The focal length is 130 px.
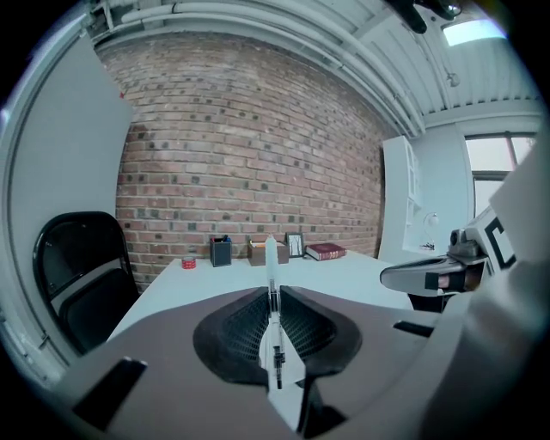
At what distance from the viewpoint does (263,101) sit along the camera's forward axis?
0.654 meters

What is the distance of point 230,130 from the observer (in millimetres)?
611

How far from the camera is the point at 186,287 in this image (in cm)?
36.5

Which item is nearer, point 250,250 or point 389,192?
point 250,250

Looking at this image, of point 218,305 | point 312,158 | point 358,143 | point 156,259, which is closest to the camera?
point 218,305

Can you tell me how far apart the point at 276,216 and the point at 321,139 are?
67.2 cm

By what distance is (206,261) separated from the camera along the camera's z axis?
594 mm

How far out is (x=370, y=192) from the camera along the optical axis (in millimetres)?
1114

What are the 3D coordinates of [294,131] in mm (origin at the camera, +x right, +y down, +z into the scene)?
(127, -589, 752)

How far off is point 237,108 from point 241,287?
0.913 meters

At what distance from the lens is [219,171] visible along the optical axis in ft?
2.030

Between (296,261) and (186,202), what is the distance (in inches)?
25.88

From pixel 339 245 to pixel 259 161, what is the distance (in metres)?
0.865

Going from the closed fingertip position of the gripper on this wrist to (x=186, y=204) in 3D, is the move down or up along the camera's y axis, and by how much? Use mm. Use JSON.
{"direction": "up", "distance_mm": 136}

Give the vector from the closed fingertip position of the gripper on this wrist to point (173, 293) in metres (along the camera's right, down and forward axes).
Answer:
(-0.328, 0.176, 0.207)

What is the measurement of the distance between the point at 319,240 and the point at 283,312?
857 mm

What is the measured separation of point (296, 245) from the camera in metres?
0.788

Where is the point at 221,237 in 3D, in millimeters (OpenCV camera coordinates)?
(-282, 89, 654)

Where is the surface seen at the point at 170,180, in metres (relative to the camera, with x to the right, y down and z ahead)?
(-0.518, -0.203, 0.531)

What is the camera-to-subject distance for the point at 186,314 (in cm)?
5.3

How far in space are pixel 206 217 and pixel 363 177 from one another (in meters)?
1.320

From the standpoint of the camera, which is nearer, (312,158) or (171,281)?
(171,281)

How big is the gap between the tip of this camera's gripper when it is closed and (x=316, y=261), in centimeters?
67.4

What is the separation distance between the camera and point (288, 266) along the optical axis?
629mm

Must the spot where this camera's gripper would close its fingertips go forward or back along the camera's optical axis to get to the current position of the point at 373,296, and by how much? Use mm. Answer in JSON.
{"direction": "forward", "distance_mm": 251}

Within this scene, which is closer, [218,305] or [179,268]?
[218,305]

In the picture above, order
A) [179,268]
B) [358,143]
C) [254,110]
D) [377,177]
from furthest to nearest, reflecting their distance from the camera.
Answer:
1. [377,177]
2. [358,143]
3. [254,110]
4. [179,268]
